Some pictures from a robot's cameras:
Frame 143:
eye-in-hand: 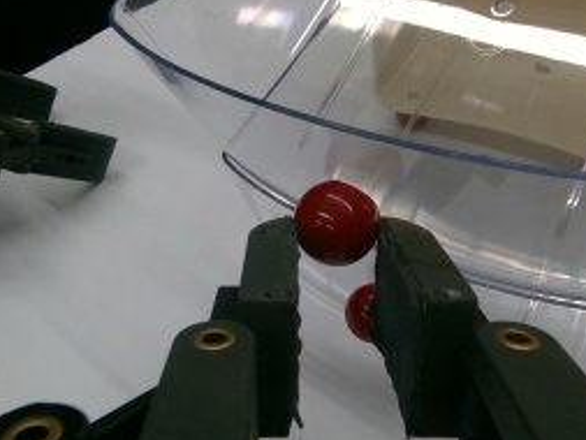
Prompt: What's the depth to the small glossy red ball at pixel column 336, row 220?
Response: About 10.2 cm

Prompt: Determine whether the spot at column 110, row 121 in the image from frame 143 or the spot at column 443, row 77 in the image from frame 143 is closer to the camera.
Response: The spot at column 443, row 77 in the image from frame 143

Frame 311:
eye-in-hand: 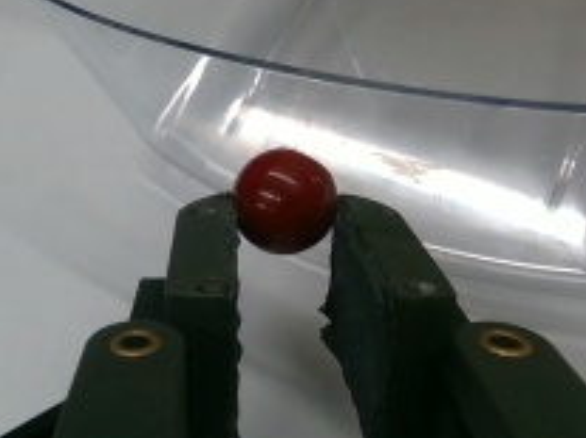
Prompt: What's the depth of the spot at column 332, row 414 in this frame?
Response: About 11.9 cm

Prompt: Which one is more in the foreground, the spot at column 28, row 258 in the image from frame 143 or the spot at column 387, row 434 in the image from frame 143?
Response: The spot at column 387, row 434 in the image from frame 143

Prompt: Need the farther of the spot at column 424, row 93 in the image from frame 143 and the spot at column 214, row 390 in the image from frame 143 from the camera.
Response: The spot at column 424, row 93 in the image from frame 143

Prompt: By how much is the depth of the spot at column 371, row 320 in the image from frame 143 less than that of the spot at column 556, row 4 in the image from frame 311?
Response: 5.4 cm

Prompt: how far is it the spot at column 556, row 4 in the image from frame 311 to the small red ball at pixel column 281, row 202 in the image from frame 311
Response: About 12.6 cm

